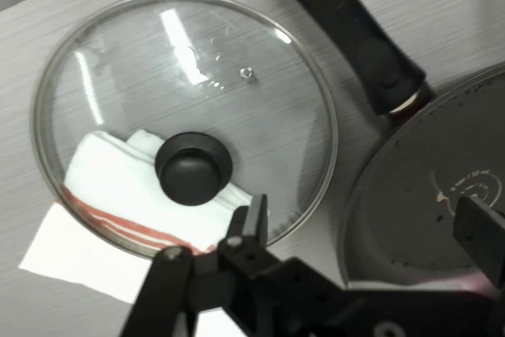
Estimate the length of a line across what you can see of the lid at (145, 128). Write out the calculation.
Actual span ~ 25.1 cm
Opposite edges: (32, 128), (336, 128)
Span in pixels = 336 - 32 = 304 px
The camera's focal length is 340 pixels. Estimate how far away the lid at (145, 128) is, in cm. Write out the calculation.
Depth = focal length * actual span / span in pixels = 340 * 25.1 / 304 = 28.1 cm
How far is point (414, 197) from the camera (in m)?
0.347
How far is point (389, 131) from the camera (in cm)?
30.0
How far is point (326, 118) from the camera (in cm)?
29.6
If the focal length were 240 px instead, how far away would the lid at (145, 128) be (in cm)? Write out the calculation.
Depth = focal length * actual span / span in pixels = 240 * 25.1 / 304 = 19.8 cm
